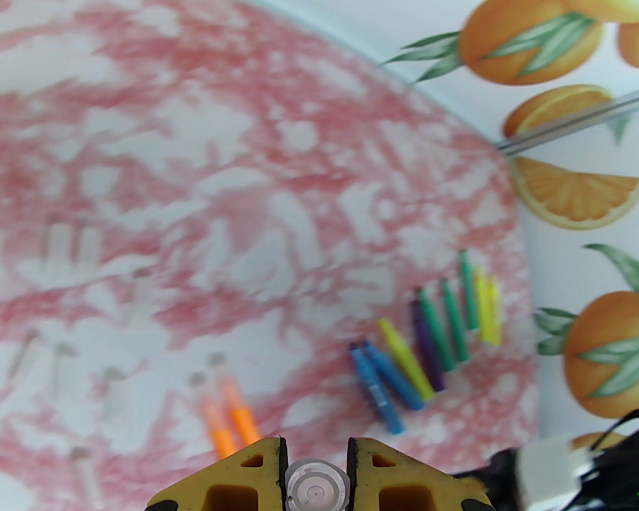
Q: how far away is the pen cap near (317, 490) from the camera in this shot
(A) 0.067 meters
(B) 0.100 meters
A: (A)
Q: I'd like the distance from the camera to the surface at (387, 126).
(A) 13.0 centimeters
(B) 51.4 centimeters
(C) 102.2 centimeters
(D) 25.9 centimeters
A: (B)
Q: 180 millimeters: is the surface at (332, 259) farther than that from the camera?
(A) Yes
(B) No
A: (A)
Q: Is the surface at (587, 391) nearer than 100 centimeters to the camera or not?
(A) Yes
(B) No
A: (A)
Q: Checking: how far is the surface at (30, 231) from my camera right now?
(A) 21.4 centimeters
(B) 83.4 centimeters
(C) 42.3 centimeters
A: (A)
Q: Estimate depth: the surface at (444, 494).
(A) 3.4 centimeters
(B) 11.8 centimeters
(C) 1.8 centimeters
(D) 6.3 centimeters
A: (D)
